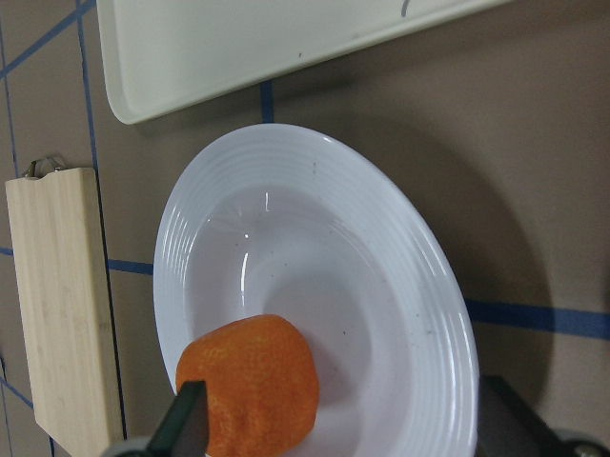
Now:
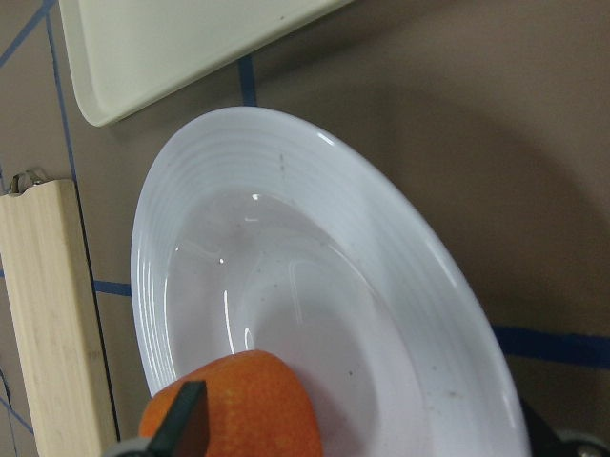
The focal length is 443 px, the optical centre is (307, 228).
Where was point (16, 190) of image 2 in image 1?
[33, 174]
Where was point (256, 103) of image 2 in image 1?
[274, 118]
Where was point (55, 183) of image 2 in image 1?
[79, 170]
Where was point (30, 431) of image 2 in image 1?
[29, 404]
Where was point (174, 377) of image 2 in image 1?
[191, 339]
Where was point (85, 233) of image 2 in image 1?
[103, 217]
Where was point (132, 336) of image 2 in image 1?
[144, 309]
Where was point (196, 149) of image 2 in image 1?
[226, 153]
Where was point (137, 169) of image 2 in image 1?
[161, 164]
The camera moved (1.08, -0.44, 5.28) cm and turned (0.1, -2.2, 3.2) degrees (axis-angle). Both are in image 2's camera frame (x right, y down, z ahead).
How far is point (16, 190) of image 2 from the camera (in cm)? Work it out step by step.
In image 1: (33, 174)
Lens distortion: small
Without the rotation = (33, 174) rotated by (-0.1, 2.2, -3.2) degrees = (54, 191)
Disparity in x = 54 - 16 = 38 px
Pixels from centre = 54 - 307 = -253 px
Depth = (focal length × move right - pixels from centre × move ahead) / disparity = (443 × 1.08 - (-253) × 5.28) / 38 = (478.44 - (-1335.84)) / 38 = 1814.28 / 38 = 47.7 cm
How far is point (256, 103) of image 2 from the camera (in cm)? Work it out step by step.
In image 1: (274, 118)
Lens distortion: small
Without the rotation = (274, 118) rotated by (-0.1, 2.2, -3.2) degrees = (285, 121)
Disparity in x = 285 - 256 = 29 px
Pixels from centre = 285 - 307 = -22 px
Depth = (focal length × move right - pixels from centre × move ahead) / disparity = (443 × 1.08 - (-22) × 5.28) / 29 = (478.44 - (-116.16)) / 29 = 594.6 / 29 = 20.5 cm
